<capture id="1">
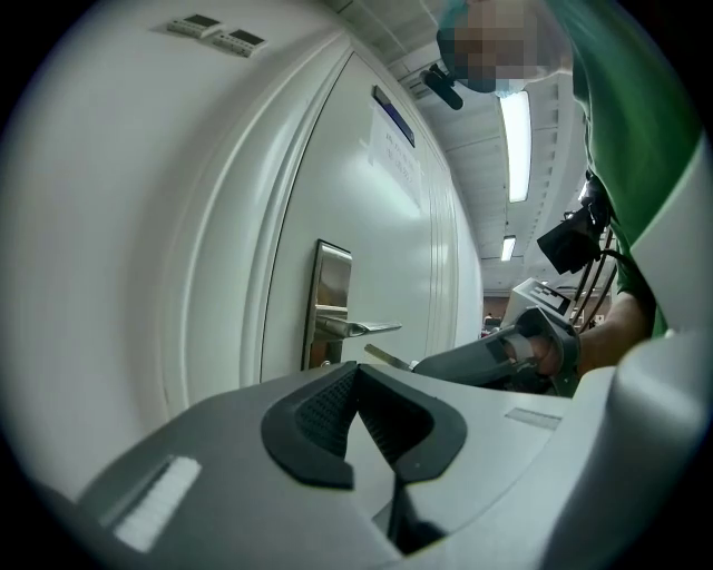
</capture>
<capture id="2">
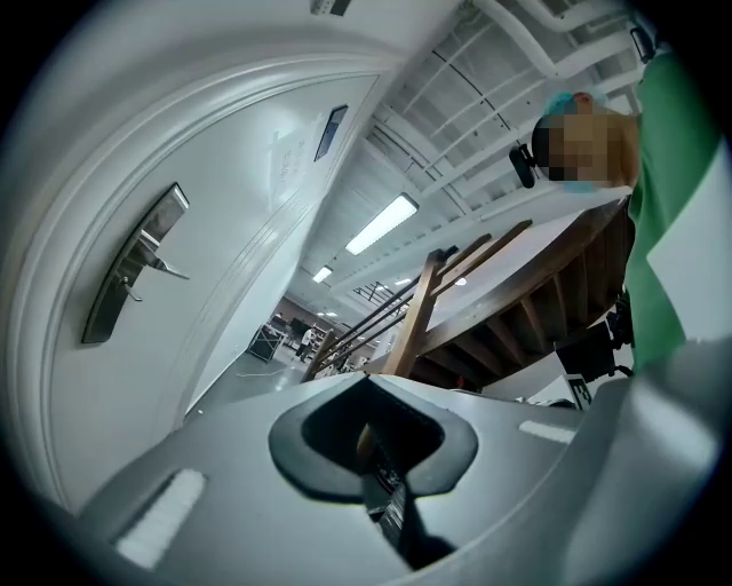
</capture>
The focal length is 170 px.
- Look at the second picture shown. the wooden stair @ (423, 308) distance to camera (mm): 1411
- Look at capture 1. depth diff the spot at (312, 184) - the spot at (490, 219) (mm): -1917
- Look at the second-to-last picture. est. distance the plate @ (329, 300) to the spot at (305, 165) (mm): 213
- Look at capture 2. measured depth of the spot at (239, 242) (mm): 568
